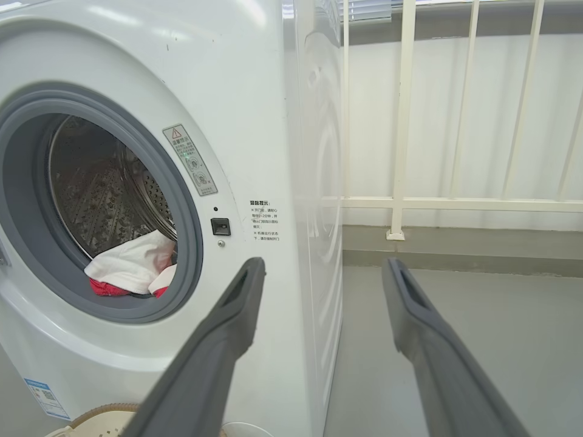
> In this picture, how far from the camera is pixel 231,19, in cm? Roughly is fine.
27 cm
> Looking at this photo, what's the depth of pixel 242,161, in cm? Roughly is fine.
31 cm
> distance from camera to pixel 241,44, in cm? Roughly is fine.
28 cm
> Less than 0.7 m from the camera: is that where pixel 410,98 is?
no
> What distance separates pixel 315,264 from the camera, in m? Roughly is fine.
0.41 m
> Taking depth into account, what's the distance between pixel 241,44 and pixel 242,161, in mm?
103 mm
